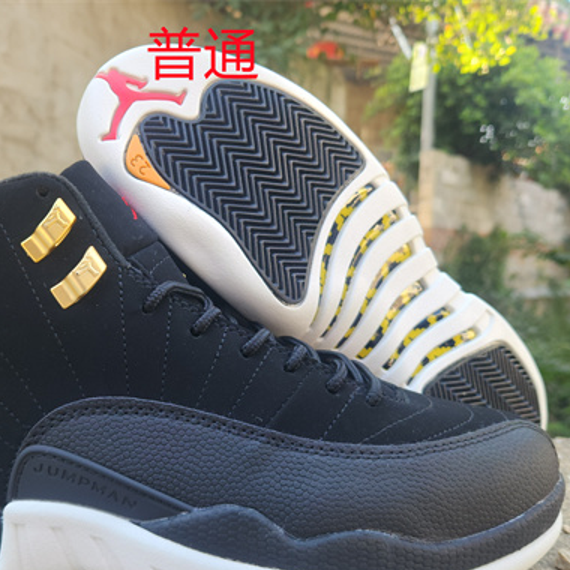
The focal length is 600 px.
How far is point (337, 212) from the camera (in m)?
0.327
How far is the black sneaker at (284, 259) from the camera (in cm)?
38.3
